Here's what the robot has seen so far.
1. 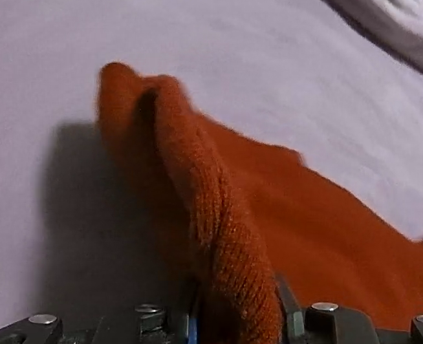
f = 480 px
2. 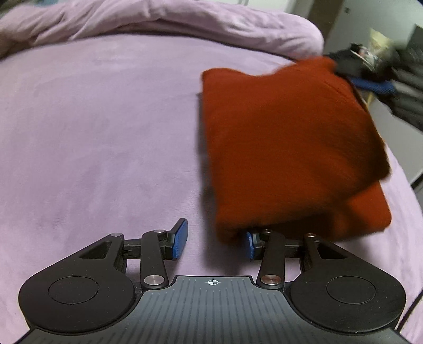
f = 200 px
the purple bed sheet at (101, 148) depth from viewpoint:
21 cm
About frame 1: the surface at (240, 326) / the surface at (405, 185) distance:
42 cm
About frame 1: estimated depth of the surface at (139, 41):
38 cm
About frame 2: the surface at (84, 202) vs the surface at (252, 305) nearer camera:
The surface at (252, 305)
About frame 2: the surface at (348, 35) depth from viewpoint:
166 cm
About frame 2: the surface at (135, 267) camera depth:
13 cm
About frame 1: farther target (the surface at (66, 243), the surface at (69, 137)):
The surface at (69, 137)
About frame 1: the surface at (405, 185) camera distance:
49 cm
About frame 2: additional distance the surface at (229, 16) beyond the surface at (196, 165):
33 cm
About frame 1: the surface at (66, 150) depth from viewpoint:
27 cm
